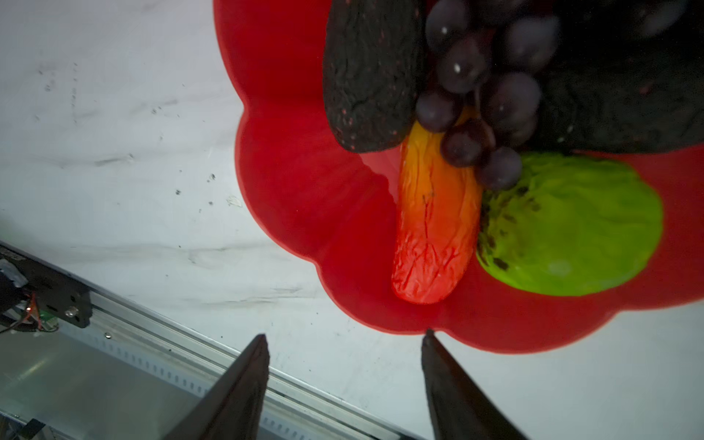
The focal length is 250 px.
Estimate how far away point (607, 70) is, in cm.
8.9
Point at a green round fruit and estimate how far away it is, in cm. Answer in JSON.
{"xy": [570, 234], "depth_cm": 9.8}
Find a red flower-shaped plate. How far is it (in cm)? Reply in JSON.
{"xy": [319, 200], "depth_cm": 15.8}
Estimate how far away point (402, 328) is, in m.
0.16
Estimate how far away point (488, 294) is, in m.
0.16
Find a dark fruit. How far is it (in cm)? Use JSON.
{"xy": [438, 106], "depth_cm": 9.9}
